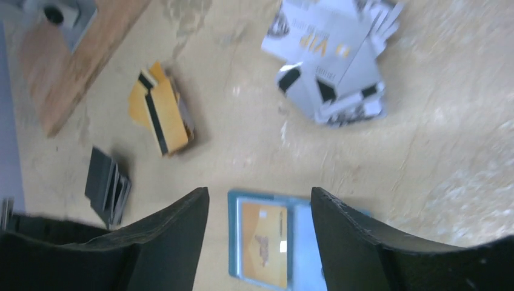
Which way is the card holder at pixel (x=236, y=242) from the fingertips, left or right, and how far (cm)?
2.7 to the left

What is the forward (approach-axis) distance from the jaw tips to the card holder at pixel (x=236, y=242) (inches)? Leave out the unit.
1.8

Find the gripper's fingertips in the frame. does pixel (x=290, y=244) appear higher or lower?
lower

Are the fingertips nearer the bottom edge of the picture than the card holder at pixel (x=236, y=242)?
no

